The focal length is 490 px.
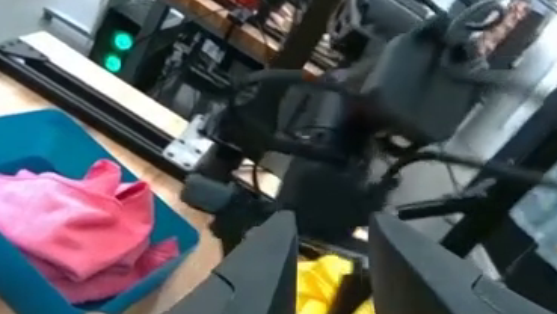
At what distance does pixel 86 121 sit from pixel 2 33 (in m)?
2.27

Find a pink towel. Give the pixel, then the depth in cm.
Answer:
(79, 216), 47.9 cm

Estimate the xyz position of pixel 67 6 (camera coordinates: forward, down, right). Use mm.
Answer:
(3298, -1009, -1417)

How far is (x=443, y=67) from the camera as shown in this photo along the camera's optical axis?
0.29m

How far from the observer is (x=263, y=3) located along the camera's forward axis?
6.012ft

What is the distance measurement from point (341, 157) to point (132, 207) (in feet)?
0.98

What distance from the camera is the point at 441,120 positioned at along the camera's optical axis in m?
0.28

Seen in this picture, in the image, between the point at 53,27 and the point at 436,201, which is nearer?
the point at 436,201

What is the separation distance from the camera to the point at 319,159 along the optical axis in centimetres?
33.8

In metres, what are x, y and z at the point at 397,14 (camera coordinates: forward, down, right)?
(0.368, -0.109, 0.091)

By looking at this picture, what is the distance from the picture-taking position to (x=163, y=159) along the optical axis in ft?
2.46

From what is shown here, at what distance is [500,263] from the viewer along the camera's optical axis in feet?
11.36

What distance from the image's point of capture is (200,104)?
2.91 m

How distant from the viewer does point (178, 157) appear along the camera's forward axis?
2.512 ft

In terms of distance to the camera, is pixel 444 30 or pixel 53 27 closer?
pixel 444 30

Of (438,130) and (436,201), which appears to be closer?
(438,130)

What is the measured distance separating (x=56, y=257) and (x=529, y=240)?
344.9 cm

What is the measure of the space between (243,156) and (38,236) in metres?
0.33
